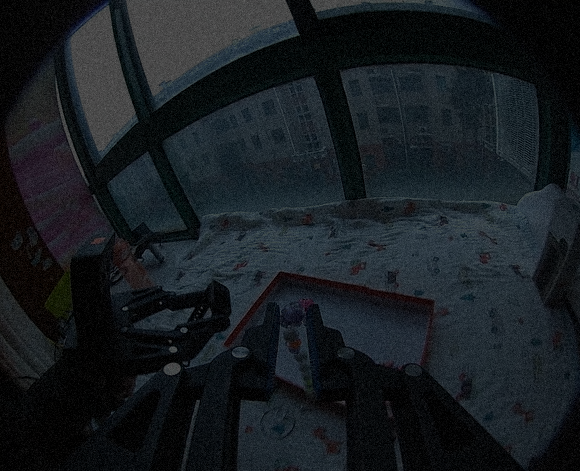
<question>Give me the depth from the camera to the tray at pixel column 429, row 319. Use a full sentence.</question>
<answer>The camera is 28.9 cm from the tray at pixel column 429, row 319.</answer>
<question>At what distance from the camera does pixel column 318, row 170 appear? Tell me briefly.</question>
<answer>56.6 cm or so.</answer>
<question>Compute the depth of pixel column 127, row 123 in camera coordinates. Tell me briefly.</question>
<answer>It's roughly 60.1 cm from the lens.</answer>
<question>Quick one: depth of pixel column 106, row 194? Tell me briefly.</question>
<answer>Pixel column 106, row 194 sits about 89.4 cm away.</answer>
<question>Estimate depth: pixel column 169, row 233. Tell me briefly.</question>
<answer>About 93.8 cm.</answer>
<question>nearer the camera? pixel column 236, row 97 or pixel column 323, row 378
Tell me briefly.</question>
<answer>The nearer one is pixel column 323, row 378.</answer>
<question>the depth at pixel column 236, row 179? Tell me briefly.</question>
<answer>That's 66.4 cm.</answer>
